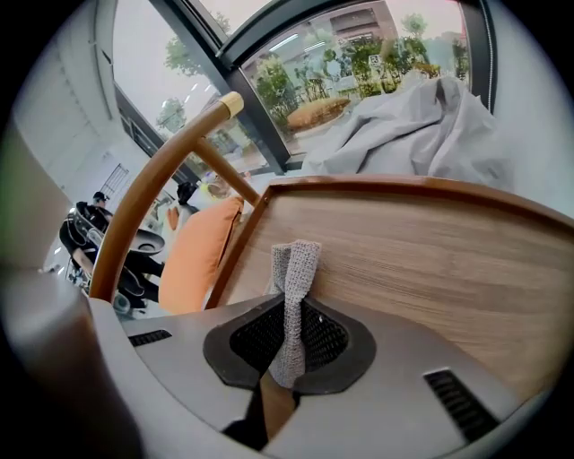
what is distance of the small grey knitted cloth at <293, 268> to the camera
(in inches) roughly 3.9 inches
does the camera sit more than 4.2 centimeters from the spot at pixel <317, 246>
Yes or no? yes
